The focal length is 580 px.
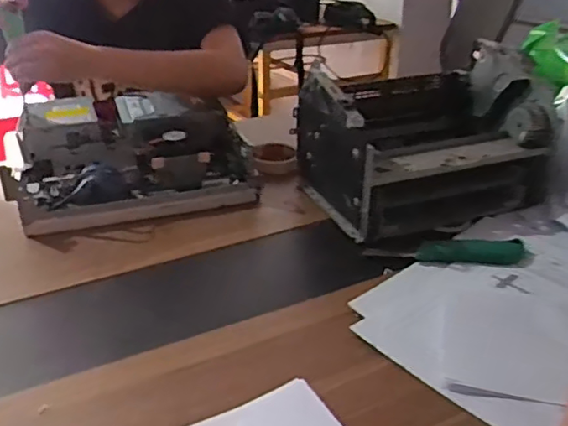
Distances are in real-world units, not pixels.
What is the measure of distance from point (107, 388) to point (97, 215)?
0.33 m

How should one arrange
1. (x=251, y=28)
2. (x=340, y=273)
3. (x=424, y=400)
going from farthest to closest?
(x=251, y=28), (x=340, y=273), (x=424, y=400)

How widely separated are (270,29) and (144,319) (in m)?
1.89

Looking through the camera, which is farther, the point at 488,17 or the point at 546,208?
the point at 488,17

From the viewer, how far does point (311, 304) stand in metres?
0.65

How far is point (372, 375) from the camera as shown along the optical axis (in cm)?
55.8

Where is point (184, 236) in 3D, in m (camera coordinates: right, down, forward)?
(-0.136, 0.033, 0.789)

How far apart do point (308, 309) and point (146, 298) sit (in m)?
0.20

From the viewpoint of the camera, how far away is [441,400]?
1.725 ft

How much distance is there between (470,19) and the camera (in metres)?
1.90

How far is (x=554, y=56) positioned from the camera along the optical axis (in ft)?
3.79

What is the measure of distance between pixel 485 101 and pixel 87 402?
2.476 feet

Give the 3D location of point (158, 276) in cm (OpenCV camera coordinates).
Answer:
(-15.4, 7.8, 71.1)

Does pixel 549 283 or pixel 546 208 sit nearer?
pixel 549 283

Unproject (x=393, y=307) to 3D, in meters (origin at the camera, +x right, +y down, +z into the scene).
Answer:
(0.119, 0.103, 0.644)

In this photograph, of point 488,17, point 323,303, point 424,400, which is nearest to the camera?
point 424,400

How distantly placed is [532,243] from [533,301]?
157 millimetres

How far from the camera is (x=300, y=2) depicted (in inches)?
104.15

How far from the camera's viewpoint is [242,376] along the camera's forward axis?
558 millimetres

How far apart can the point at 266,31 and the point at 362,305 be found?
1893 mm

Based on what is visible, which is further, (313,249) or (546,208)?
(546,208)

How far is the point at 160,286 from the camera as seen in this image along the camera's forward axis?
70.8cm

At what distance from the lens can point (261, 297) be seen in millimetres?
760
